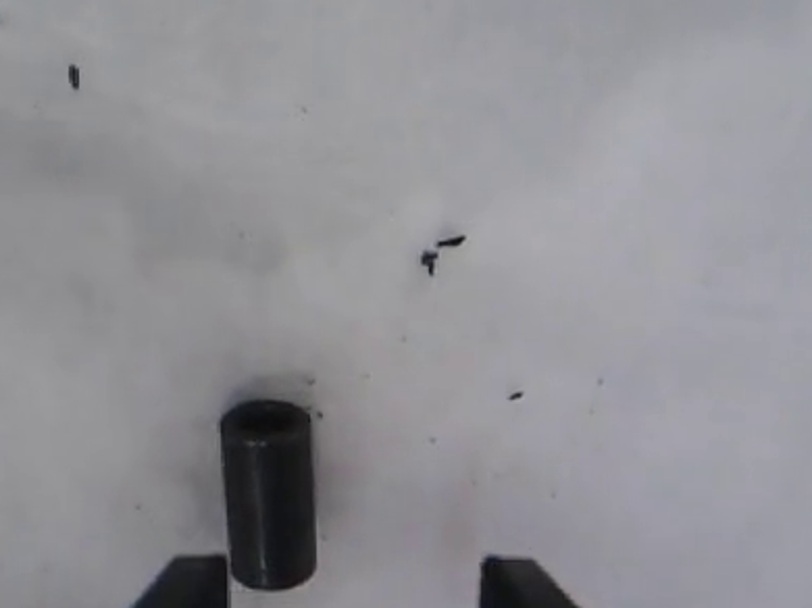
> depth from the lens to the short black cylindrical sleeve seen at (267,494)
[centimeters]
Roughly 19.0 cm from the viewpoint.
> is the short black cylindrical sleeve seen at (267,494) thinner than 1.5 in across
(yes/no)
yes
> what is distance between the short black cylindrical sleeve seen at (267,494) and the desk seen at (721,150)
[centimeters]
Estimated: 12.1 cm.
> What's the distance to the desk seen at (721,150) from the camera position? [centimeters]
It's roughly 22.1 cm from the lens.
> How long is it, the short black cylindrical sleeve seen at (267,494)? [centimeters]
Best guess, 3.7 cm.
